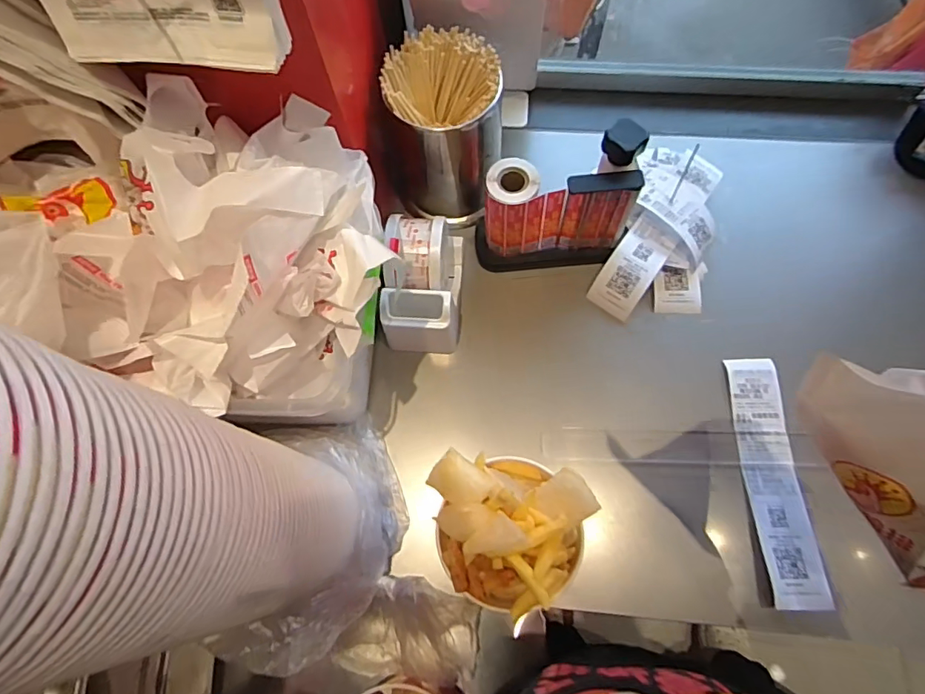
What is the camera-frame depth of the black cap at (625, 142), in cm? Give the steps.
Edge pixels: (608, 161), (643, 127)
True span parallel to the image plane ~ 4.9 cm
Span in pixels = sqrt((643 - 608)**2 + (161 - 127)**2) = 49 px
Focal length ~ 510 px
Distance = focal length * true span / span in pixels = 510 * 4.9 / 49 = 51.0 cm
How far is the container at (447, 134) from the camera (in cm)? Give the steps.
Edge pixels: (441, 28), (437, 216)
True span parallel to the image plane ~ 22.6 cm
Span in pixels = sqrt((441 - 437)**2 + (216 - 28)**2) = 188 px
Distance = focal length * true span / span in pixels = 510 * 22.6 / 188 = 61.3 cm
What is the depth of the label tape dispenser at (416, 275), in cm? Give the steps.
Edge pixels: (424, 219), (417, 353)
True span parallel to the image plane ~ 15.5 cm
Span in pixels = sqrt((424 - 417)**2 + (353 - 219)**2) = 134 px
Distance = focal length * true span / span in pixels = 510 * 15.5 / 134 = 59.0 cm
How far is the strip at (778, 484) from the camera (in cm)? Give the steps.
Edge pixels: (742, 358), (805, 611)
True span parallel to the image plane ~ 27.7 cm
Span in pixels = sqrt((805 - 742)**2 + (611 - 358)**2) = 261 px
Distance = focal length * true span / span in pixels = 510 * 27.7 / 261 = 54.1 cm
